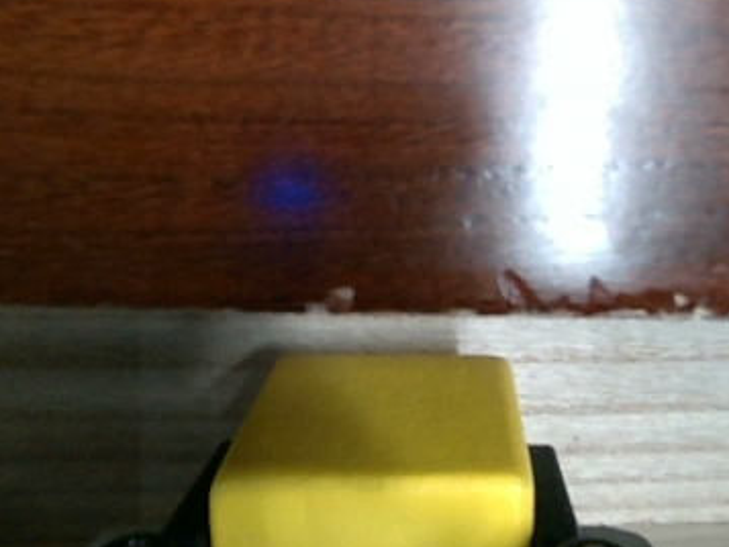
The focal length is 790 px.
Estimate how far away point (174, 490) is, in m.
0.185
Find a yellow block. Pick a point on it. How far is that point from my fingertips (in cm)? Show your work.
Where the fingertips would meet: at (392, 488), depth ~ 16.4 cm
Yellow block: at (372, 492), depth ~ 12.0 cm
Ahead = object depth - fingertip depth = 12.0 - 16.4 = -4.4 cm
Right of the fingertips ~ 0.0 cm
Down from the fingertips ~ -1.5 cm
Total distance = sqrt(ahead**2 + right**2 + down**2) = sqrt((-4.4)**2 + 0.0**2 + (-1.5)**2) = 4.6 cm
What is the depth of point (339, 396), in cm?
15.0
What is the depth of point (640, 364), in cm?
19.6
